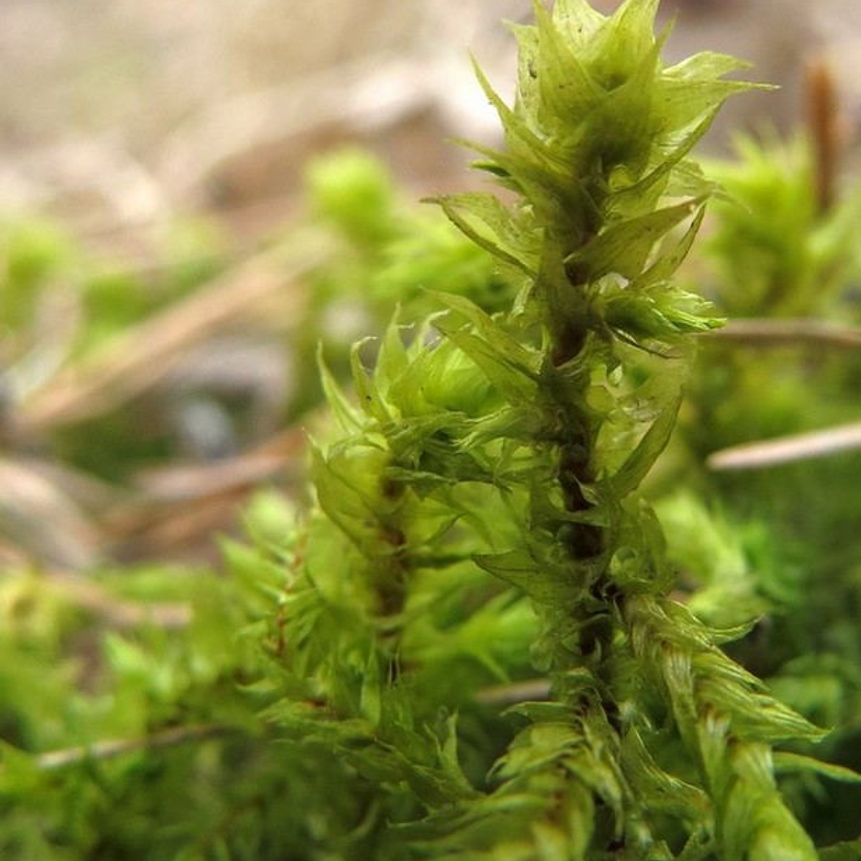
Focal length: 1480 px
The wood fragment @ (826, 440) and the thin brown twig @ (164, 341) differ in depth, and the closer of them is the wood fragment.
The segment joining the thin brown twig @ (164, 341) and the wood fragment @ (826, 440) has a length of 4.5 cm.
